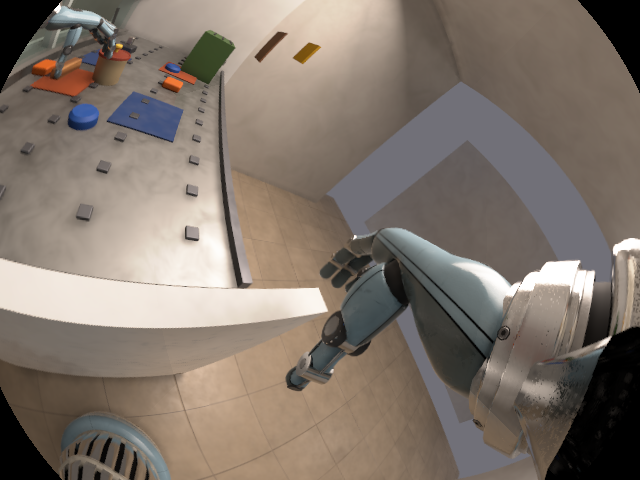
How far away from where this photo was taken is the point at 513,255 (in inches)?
102.81

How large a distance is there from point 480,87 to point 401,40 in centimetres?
125.4

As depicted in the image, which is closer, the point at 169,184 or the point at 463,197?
the point at 169,184

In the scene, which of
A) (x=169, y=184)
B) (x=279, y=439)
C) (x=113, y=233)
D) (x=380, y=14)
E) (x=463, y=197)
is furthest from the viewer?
(x=463, y=197)

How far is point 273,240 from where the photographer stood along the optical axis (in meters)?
2.025

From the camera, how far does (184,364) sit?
1.343 feet

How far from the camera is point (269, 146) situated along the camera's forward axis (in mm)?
2126

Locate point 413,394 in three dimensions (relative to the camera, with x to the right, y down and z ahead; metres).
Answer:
(1.230, 2.033, 2.083)

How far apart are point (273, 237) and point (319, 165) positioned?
1210mm

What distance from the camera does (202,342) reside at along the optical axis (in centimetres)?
22.1

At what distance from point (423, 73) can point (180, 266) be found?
115.62 inches

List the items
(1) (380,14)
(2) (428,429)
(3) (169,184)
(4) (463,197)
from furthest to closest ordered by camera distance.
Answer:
1. (4) (463,197)
2. (2) (428,429)
3. (1) (380,14)
4. (3) (169,184)

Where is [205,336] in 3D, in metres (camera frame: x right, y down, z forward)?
(-0.128, 0.108, 0.197)

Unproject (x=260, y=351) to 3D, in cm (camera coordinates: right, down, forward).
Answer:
(-39.1, 73.3, 122.6)

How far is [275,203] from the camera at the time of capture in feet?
8.022

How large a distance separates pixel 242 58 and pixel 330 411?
255.0cm

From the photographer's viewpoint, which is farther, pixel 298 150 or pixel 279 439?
pixel 298 150

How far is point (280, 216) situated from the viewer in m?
2.362

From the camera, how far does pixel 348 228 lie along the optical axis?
12.195 feet

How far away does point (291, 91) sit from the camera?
65.34 inches

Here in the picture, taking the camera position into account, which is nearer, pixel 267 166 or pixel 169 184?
pixel 169 184

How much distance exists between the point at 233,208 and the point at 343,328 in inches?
13.62

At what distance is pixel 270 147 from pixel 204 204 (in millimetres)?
2049
